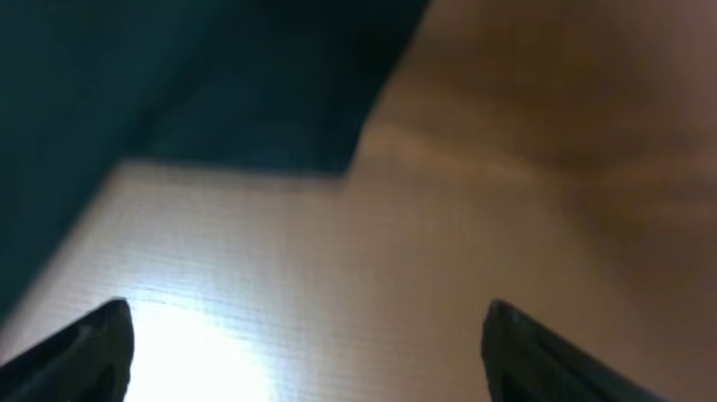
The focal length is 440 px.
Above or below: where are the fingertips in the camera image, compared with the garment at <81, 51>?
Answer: below
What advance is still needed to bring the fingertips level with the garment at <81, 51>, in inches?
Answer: 6 in
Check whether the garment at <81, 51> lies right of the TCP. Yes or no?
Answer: no
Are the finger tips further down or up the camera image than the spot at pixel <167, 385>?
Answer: up
